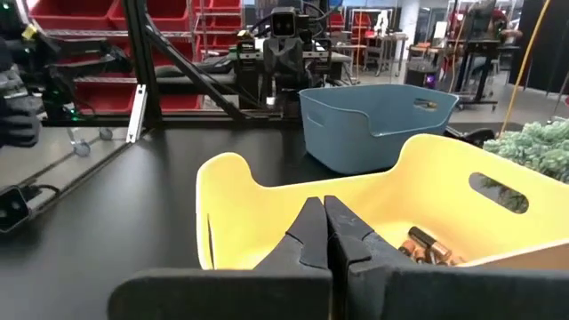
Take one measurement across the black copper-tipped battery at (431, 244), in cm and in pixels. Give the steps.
True size ≈ 4.8 cm
Edge pixels: (410, 229), (448, 256)
Size in the image = √((448 - 410)² + (256 - 229)²) = 47 px
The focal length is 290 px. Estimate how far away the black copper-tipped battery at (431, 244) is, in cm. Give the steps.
Depth = focal length · true size / size in the image = 290 · 4.8 / 47 = 29.6 cm
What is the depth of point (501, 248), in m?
0.267
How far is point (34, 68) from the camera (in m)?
0.632
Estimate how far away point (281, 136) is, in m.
0.682
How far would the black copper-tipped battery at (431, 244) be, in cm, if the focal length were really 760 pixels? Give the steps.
Depth = focal length · true size / size in the image = 760 · 4.8 / 47 = 77.6 cm
